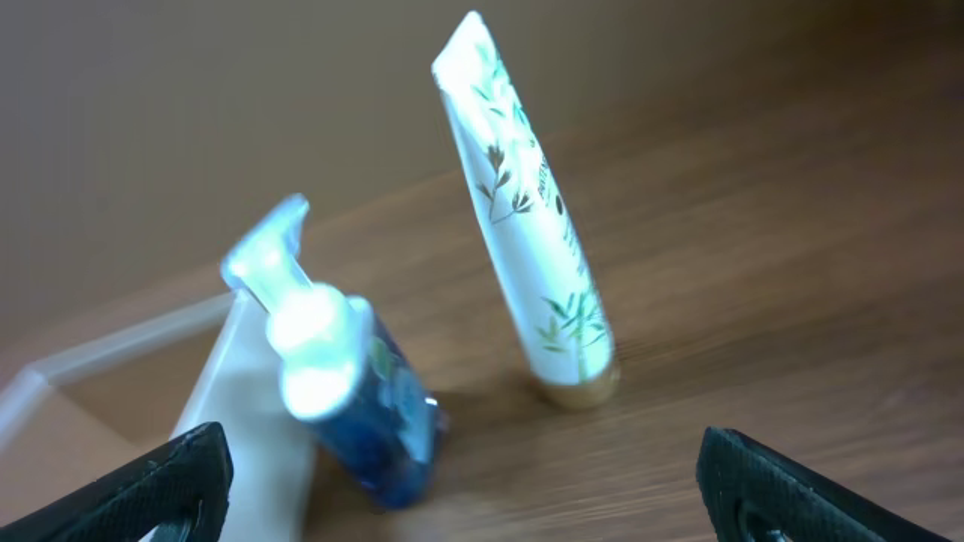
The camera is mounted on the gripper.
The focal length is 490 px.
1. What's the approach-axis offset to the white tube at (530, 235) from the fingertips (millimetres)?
124 millimetres
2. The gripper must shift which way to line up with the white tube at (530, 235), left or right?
right
